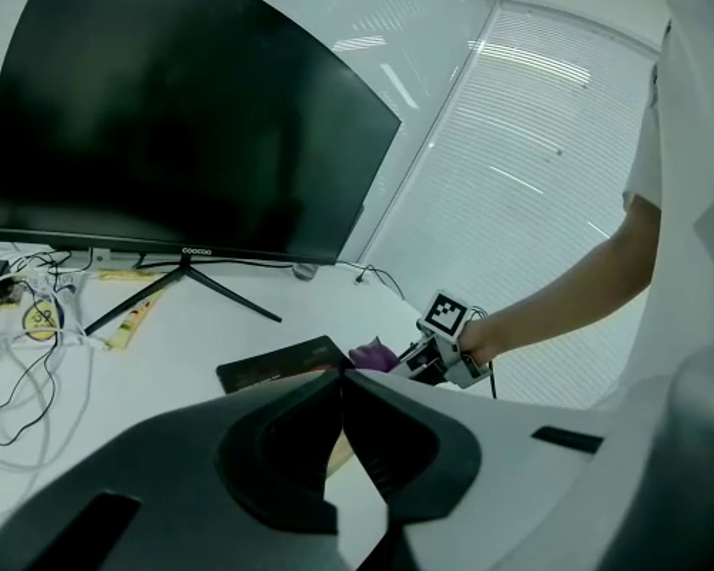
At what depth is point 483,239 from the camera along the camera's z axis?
74.8 centimetres

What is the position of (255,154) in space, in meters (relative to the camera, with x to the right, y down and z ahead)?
(-0.142, -0.184, 0.251)

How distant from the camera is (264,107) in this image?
0.706ft

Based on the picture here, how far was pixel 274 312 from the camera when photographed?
1.410 feet

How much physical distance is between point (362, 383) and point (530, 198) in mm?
904

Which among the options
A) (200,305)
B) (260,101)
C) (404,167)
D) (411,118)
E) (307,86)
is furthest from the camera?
(404,167)

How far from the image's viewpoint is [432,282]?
87.2 cm

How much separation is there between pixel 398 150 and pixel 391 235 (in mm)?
372

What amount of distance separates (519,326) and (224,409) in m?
0.363

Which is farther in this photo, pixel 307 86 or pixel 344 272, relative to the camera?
pixel 344 272

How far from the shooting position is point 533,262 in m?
0.654

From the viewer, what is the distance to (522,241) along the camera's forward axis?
67.0cm

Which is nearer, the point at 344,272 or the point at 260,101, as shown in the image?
the point at 260,101

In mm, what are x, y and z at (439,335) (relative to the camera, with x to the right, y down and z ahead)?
(128, 78, 324)

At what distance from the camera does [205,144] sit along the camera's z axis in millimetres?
198

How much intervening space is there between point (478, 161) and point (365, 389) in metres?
0.960

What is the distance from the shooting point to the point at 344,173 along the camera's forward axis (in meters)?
0.379

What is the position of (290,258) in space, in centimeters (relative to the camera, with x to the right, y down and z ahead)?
(-13.5, -5.4, 41.7)

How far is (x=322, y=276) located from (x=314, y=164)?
0.405 m

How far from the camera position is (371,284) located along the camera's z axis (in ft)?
2.833

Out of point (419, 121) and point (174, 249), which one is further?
point (419, 121)

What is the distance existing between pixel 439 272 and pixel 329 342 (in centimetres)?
59.2

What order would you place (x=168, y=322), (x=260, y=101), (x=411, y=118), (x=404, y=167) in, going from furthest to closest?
(x=404, y=167)
(x=411, y=118)
(x=168, y=322)
(x=260, y=101)
